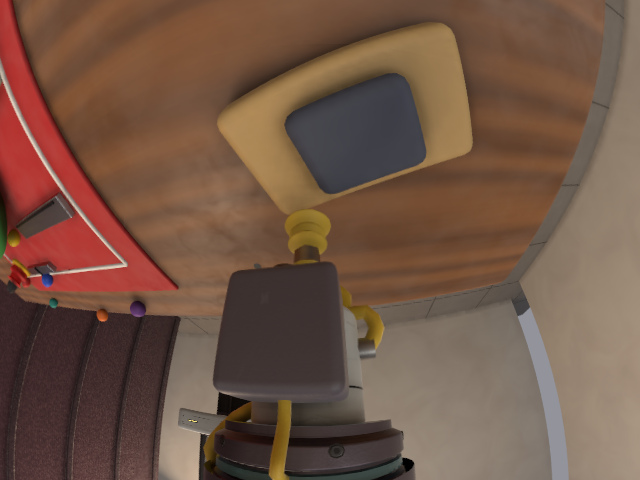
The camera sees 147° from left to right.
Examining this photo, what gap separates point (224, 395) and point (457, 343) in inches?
84.02

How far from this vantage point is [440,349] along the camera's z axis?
2.065 m

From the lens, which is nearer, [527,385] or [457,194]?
[457,194]

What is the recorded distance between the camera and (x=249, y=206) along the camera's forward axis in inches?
7.16

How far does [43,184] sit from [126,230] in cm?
11.4

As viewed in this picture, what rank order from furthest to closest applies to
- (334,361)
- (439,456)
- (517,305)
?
(517,305), (439,456), (334,361)

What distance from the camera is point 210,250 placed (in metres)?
0.219

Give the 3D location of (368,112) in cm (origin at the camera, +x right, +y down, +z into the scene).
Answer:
(2.0, -5.3, 9.3)

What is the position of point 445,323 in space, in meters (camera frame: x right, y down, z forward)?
(1.277, 0.850, 2.227)

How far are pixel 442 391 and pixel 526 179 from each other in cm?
236.5

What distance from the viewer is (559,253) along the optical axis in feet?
4.311

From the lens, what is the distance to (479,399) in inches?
64.53

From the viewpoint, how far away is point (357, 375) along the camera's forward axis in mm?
74

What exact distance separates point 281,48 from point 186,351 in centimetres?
311.2

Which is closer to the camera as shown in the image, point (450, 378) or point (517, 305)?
point (450, 378)

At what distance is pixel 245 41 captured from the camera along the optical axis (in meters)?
0.096

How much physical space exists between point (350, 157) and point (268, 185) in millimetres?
53

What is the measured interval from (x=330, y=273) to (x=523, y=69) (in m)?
0.176

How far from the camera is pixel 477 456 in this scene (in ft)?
4.197

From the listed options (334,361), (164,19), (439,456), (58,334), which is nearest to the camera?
(334,361)

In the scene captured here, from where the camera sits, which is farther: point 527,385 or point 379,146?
point 527,385

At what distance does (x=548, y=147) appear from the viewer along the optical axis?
0.438 ft

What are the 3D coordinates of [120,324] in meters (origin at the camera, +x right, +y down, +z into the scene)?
(-1.560, 0.661, 1.438)
